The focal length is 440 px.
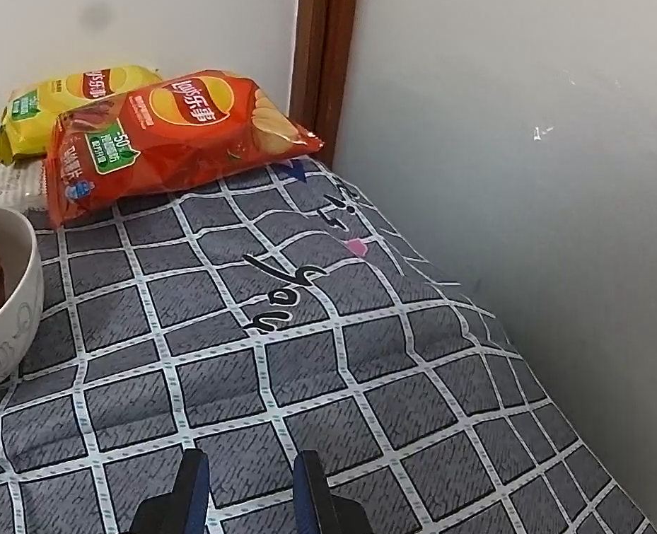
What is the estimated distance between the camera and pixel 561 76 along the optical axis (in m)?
0.27

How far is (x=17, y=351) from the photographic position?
0.16 m

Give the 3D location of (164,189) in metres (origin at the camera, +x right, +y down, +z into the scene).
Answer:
(-0.111, -0.057, 0.285)

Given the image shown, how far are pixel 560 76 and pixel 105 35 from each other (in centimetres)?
44.6

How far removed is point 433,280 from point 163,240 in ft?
0.65

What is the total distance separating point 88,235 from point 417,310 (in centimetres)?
21.8

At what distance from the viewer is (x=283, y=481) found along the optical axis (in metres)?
0.17

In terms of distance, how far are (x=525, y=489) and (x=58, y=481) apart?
22.2 cm

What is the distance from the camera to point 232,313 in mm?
222

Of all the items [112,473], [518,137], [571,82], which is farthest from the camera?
[518,137]

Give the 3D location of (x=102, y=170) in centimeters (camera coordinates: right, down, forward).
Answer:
(-14.3, -6.9, 25.3)

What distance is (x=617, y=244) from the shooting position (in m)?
0.27

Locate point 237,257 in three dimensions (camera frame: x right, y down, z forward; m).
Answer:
(-0.057, -0.007, 0.271)

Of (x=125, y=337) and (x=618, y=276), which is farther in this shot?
(x=618, y=276)

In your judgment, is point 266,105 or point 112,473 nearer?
point 112,473

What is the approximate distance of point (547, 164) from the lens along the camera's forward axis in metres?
0.31

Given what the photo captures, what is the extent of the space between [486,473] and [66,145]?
0.33 metres

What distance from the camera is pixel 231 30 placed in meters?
0.47

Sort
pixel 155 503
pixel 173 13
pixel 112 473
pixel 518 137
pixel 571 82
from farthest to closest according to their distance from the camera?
1. pixel 173 13
2. pixel 518 137
3. pixel 571 82
4. pixel 112 473
5. pixel 155 503

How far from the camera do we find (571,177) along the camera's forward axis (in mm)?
292

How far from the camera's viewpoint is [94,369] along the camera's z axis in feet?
0.60

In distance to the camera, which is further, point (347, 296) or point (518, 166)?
point (518, 166)

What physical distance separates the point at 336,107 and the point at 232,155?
11.30 inches
